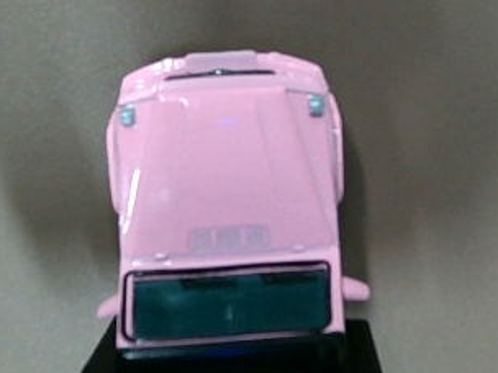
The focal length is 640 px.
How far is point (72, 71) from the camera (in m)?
0.164
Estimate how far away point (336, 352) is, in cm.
12.7
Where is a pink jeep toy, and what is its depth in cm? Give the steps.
Position in the image: (223, 141)
Opposite edges: (211, 52), (236, 339)
Apparent span = √((236 - 211)² + (339 - 52)²) = 288 px
Real span ≈ 6.4 cm
Depth = focal length · real span / apparent span = 640 · 6.4 / 288 = 14.2 cm
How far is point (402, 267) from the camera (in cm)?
17.8
